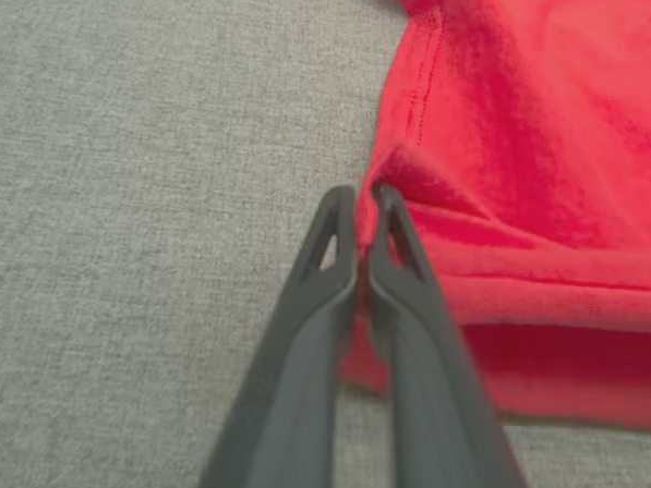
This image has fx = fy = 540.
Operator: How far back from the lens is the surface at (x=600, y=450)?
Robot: 0.142 m
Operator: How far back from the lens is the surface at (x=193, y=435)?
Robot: 0.130 m
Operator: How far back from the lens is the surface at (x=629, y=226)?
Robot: 0.166 m
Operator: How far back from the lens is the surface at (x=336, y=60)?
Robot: 0.203 m
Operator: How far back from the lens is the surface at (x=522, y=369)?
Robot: 0.141 m
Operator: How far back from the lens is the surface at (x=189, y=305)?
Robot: 0.144 m
